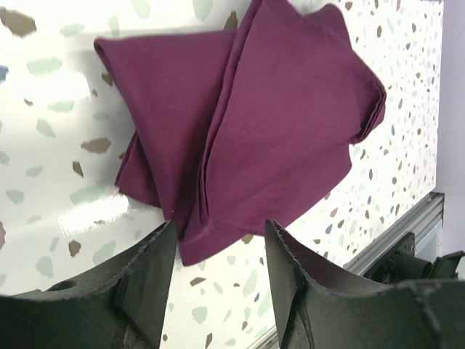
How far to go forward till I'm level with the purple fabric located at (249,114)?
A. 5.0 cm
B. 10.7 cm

B.

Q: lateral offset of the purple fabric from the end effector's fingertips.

Right by 1.9 cm

